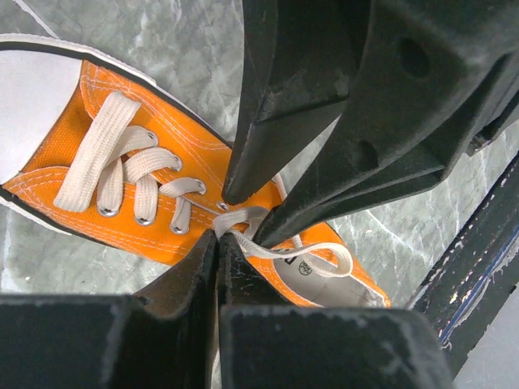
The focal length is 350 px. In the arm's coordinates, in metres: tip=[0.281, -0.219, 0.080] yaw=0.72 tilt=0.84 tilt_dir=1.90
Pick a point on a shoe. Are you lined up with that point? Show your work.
Shoe: at (55, 126)
Going straight down, the gripper lands at: (204, 227)
Error right in the image ~ -0.063 m
Error up in the image ~ 0.046 m
Image right, in the arm's axes = (cos(yaw), sin(yaw)) = (cos(0.72), sin(0.72)) = (0.752, 0.659)
Image up, in the arm's axes = (-sin(yaw), cos(yaw)) = (-0.659, 0.752)
Move = error right * image right + error up * image up = -0.063 * (0.752, 0.659) + 0.046 * (-0.659, 0.752) = (-0.078, -0.007) m
Goal = tip + move = (0.281, -0.219) + (-0.078, -0.007) = (0.203, -0.226) m
Distance to move = sqrt((-0.078)**2 + (-0.007)**2) = 0.078 m
Lined up (within 0.02 m)? 0.078 >= 0.02, so no
